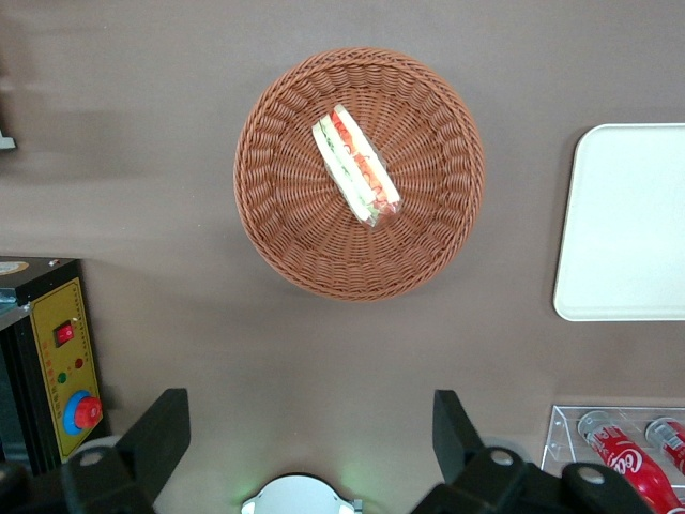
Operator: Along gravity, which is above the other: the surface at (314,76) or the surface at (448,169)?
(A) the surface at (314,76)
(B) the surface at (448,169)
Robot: (A)
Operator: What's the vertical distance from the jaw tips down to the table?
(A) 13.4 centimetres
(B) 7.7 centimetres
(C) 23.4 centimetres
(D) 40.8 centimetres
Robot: (D)
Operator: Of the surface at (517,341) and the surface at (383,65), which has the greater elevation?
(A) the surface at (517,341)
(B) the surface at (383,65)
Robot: (B)
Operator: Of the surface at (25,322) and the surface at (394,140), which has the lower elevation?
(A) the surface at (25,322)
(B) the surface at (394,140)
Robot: (B)
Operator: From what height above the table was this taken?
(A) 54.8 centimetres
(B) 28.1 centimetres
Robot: (A)
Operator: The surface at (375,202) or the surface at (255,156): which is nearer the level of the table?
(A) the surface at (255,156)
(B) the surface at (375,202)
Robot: (A)
